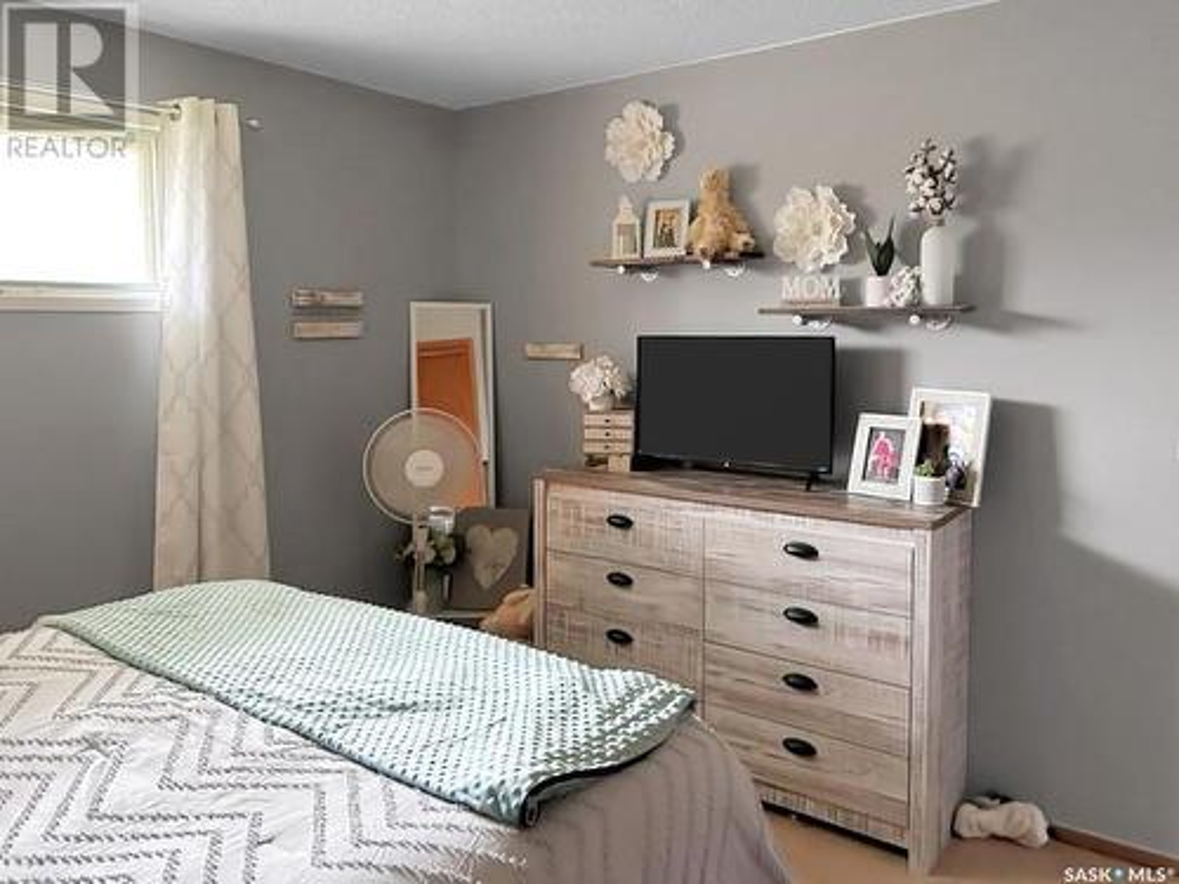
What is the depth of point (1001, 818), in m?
2.816
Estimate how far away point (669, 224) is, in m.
3.453
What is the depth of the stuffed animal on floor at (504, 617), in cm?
355.3
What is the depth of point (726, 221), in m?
3.271
